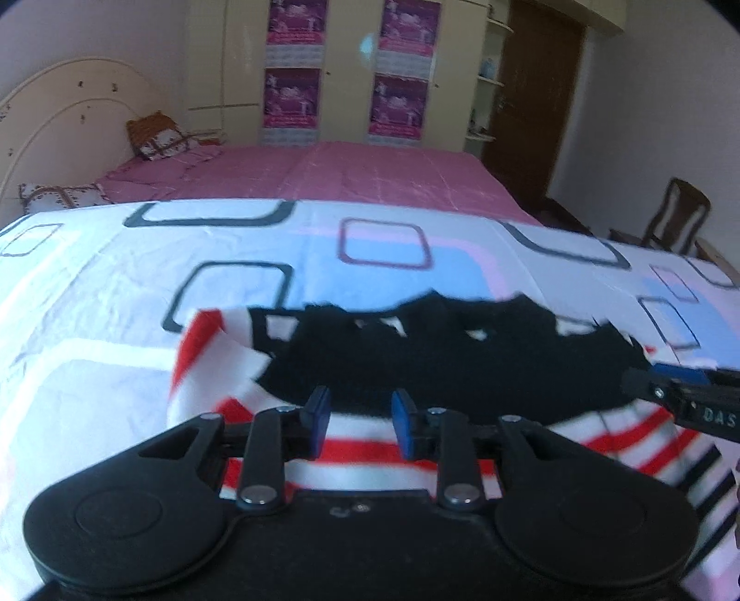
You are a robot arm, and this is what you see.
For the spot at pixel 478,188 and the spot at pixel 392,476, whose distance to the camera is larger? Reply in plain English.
The spot at pixel 478,188 is more distant.
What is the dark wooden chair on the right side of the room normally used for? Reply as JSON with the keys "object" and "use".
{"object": "chair", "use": "sitting"}
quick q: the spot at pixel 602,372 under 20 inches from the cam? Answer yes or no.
Yes.
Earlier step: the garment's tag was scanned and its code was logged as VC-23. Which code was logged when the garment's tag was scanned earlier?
The logged code was VC-23.
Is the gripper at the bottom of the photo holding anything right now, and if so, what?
No, its two jaws are open with nothing gripped between them.
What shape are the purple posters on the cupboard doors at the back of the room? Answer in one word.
Rectangular
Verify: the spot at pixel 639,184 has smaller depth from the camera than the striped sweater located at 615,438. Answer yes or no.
No.
